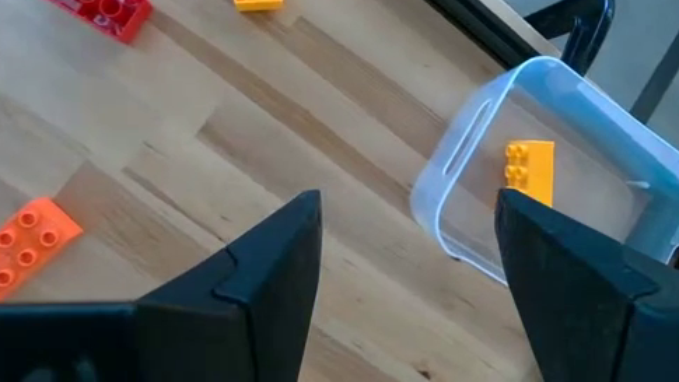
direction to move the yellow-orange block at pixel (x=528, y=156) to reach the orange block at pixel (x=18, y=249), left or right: left
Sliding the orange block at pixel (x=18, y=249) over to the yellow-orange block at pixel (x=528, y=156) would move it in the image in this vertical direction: up.
